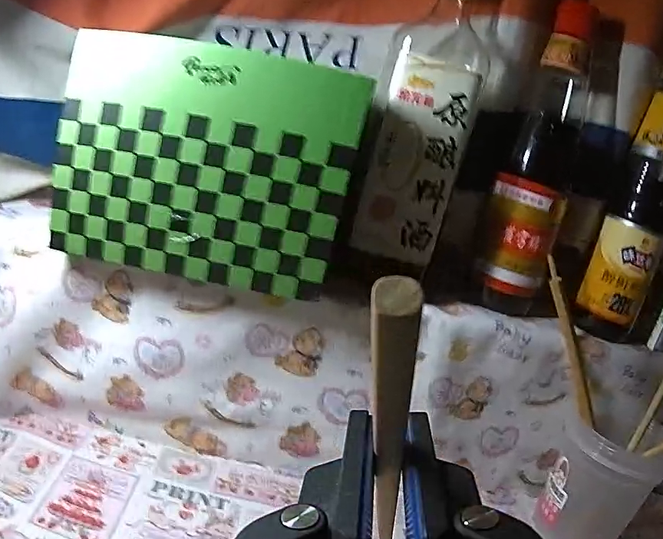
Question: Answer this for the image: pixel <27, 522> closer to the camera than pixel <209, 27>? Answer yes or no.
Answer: Yes

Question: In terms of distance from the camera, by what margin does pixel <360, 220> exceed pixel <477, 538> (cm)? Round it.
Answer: 25

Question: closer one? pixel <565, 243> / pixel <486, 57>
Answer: pixel <486, 57>

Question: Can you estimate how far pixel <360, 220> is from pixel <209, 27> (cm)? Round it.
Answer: 20

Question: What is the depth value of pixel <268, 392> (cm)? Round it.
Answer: 32

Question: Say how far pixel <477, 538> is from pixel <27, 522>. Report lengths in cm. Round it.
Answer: 27

